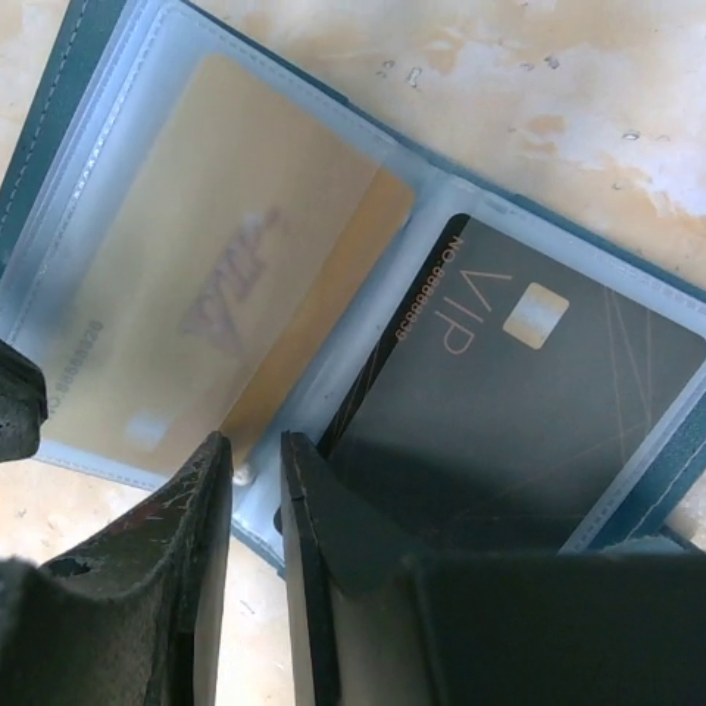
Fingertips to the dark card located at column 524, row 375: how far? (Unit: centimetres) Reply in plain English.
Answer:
The gap between the jaw tips and the dark card located at column 524, row 375 is about 6.0 cm.
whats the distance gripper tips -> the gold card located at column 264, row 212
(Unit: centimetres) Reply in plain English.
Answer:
From the fingertips, the distance to the gold card located at column 264, row 212 comes to 5.4 cm.
